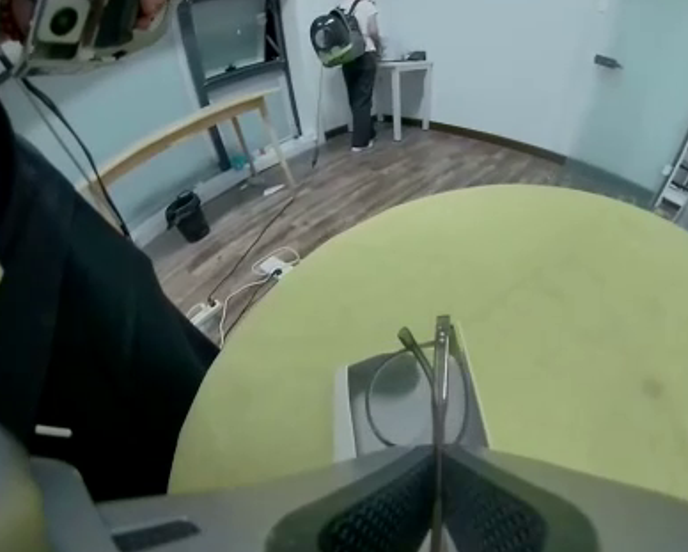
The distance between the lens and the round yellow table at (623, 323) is 0.156 m.
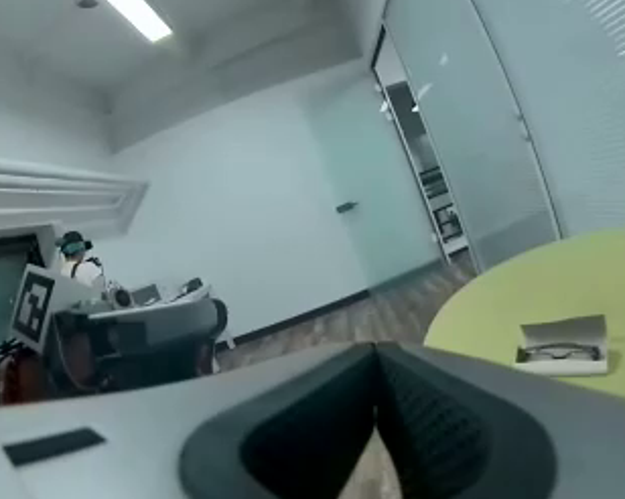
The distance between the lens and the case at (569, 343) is 0.425 m.
